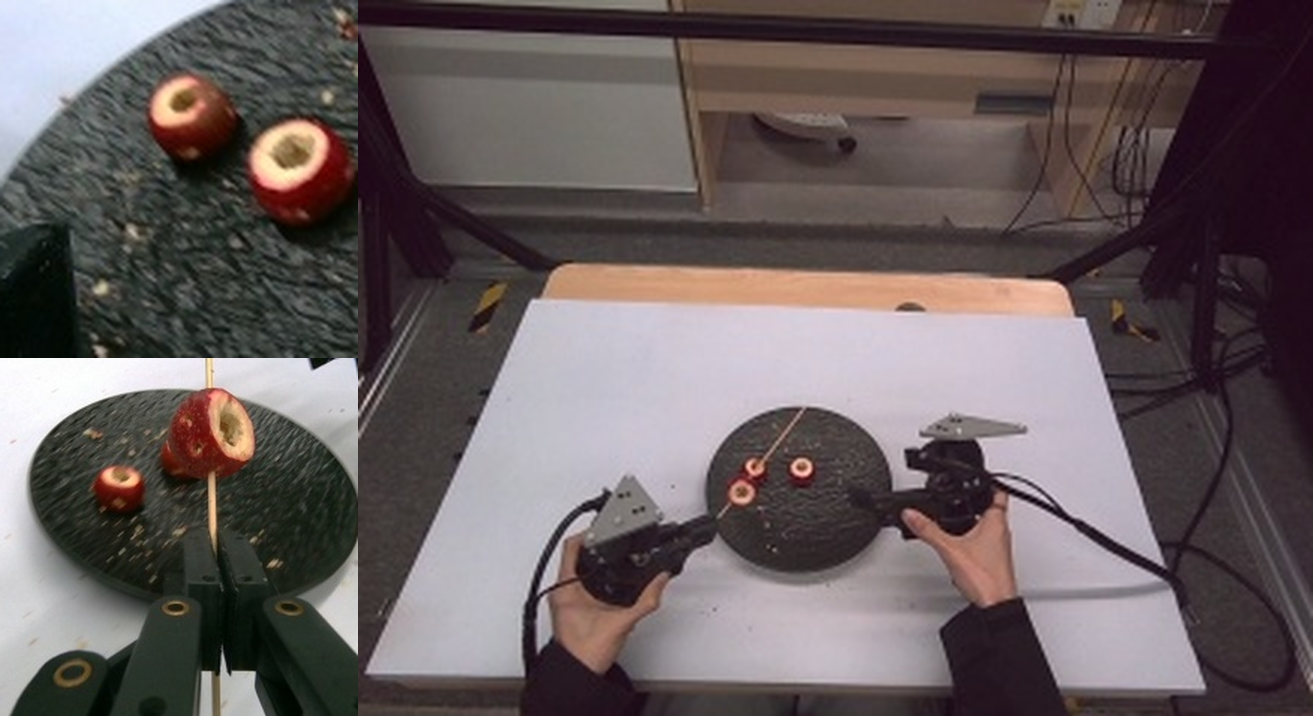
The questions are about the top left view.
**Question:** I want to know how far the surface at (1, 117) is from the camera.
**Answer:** 0.333 m

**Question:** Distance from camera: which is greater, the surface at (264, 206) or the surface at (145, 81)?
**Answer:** the surface at (145, 81)

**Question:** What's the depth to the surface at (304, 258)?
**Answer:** 0.190 m

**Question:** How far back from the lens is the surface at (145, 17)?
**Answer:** 0.330 m

